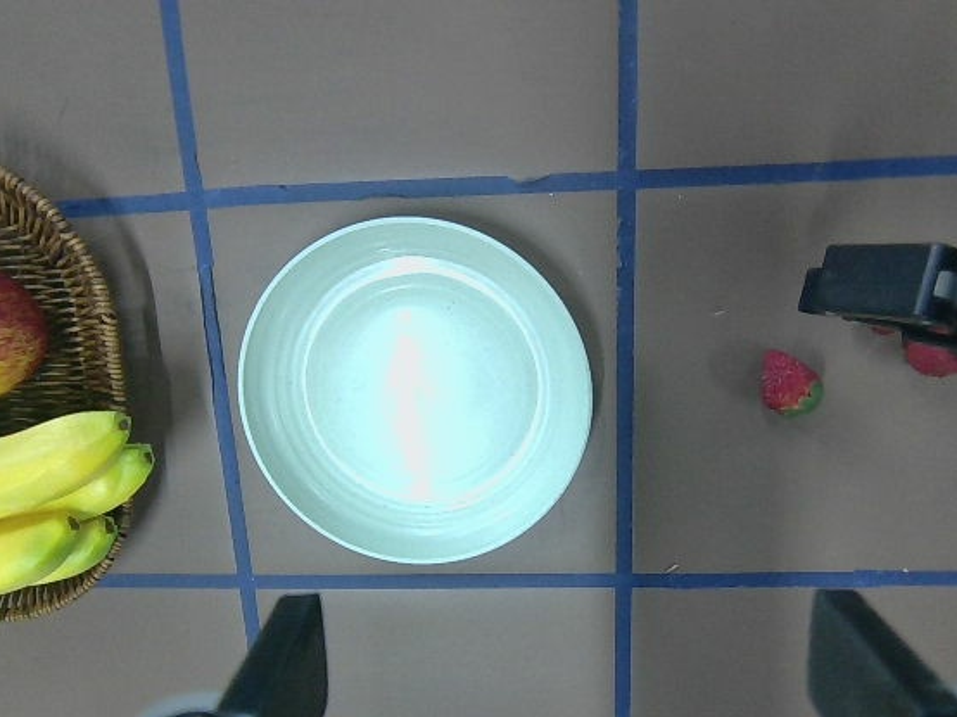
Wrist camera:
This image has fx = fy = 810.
### At the same distance, could all of the plate @ [415, 389] be captured in a frame sized to just contain the strawberry @ [792, 384]?
no

### Is the strawberry @ [792, 384] lost if only the left half of the frame is kept?
yes

